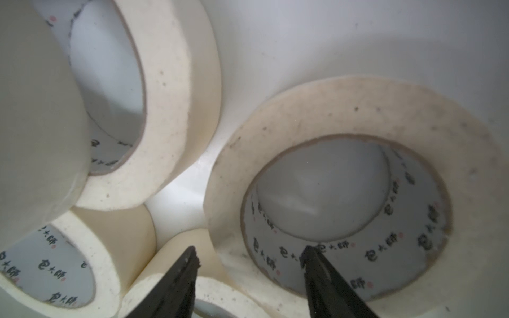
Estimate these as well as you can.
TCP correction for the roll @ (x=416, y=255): 7.4 centimetres to the right and 1.5 centimetres up
